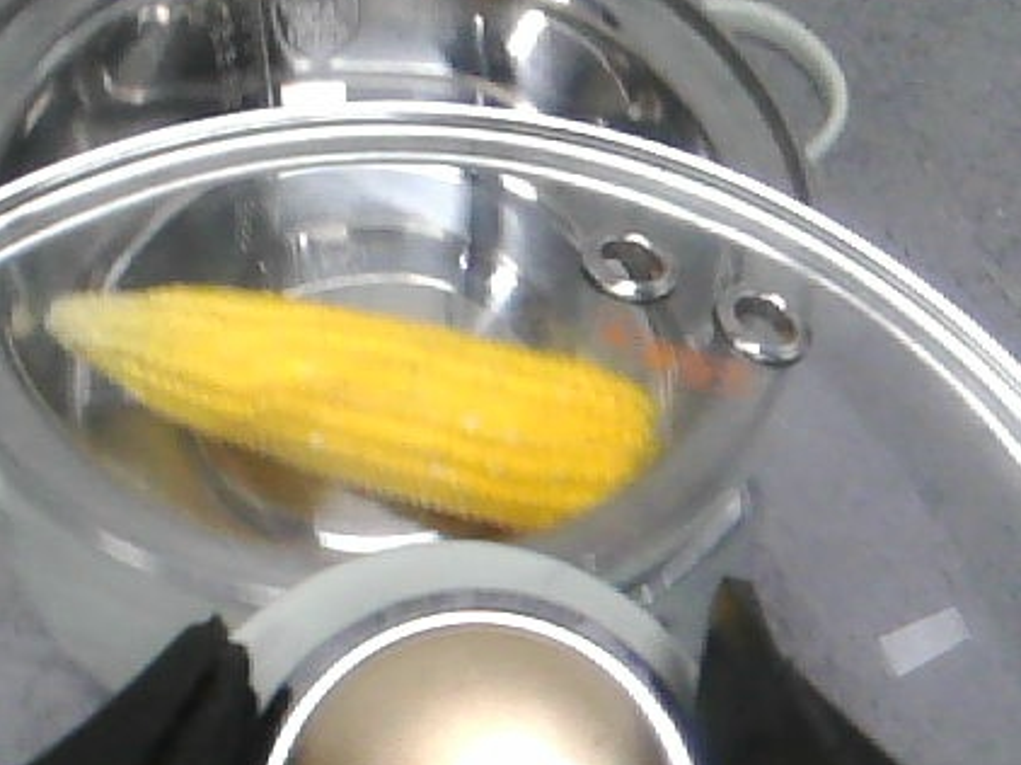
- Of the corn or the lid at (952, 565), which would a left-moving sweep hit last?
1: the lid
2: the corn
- 2: the corn
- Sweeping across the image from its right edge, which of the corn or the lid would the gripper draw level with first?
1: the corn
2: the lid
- 2: the lid
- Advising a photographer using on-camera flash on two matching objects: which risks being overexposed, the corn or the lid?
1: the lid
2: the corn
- 2: the corn
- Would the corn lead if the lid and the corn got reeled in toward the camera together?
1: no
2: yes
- 2: yes
